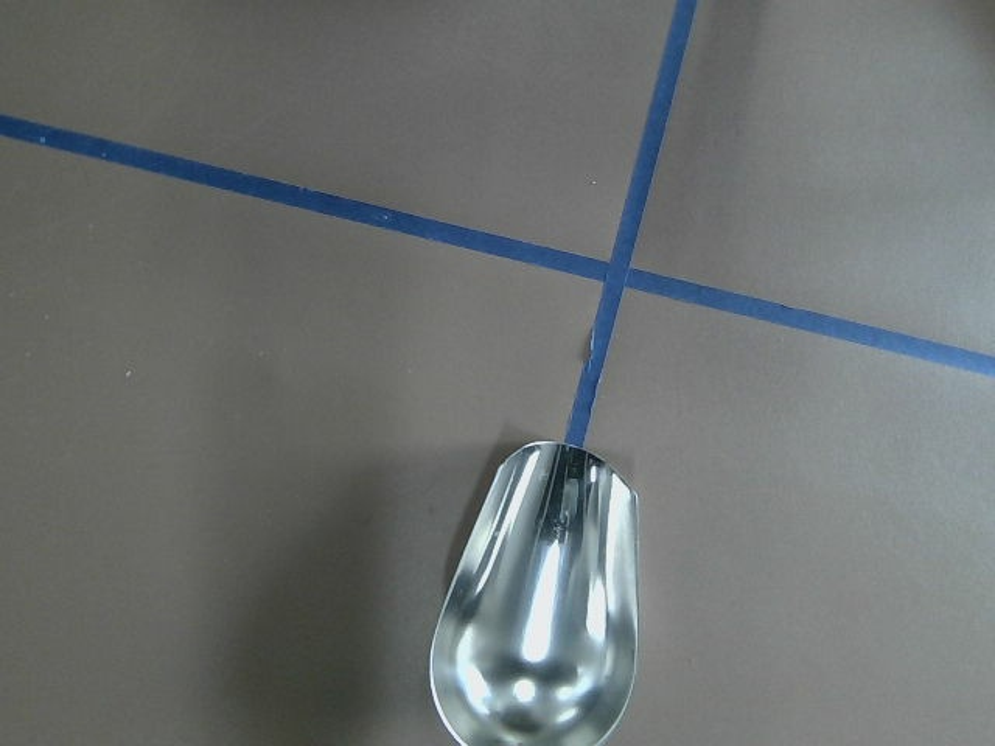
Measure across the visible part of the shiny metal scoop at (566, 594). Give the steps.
Real size: about 9.2 cm
Edges: (448, 594), (636, 594)
Size in the image = 636 - 448 = 188 px
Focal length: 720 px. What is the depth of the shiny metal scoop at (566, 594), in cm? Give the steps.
Distance = focal length * real size / size in the image = 720 * 9.2 / 188 = 35.2 cm
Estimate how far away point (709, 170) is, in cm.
35.5
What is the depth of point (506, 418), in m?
0.36
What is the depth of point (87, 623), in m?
0.36
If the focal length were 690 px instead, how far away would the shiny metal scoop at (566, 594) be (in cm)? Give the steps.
Distance = focal length * real size / size in the image = 690 * 9.2 / 188 = 33.8 cm
